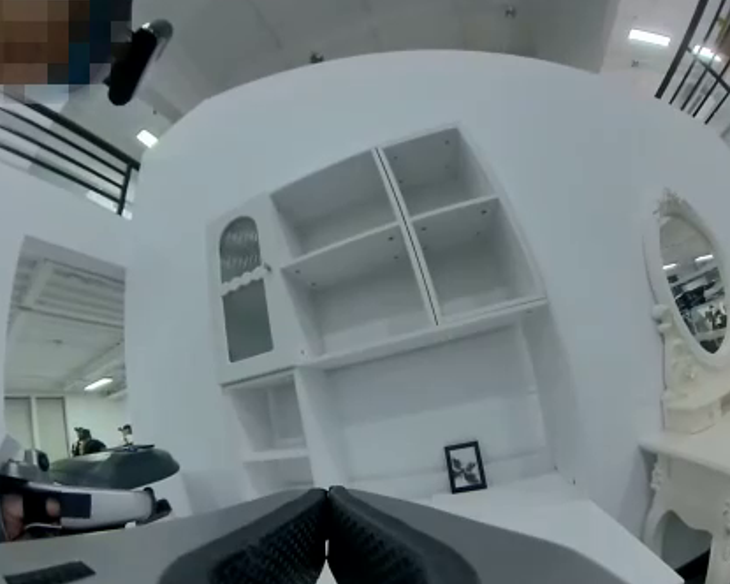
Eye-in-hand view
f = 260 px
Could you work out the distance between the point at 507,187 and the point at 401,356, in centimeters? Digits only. 79.6
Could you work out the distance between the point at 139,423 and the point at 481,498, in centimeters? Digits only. 183.2
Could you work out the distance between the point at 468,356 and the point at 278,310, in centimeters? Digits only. 66.0
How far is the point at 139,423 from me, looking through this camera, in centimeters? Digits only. 114.9
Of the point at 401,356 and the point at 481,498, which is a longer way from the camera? point at 401,356
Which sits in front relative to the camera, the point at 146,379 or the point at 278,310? point at 278,310
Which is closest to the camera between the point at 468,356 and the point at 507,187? point at 468,356
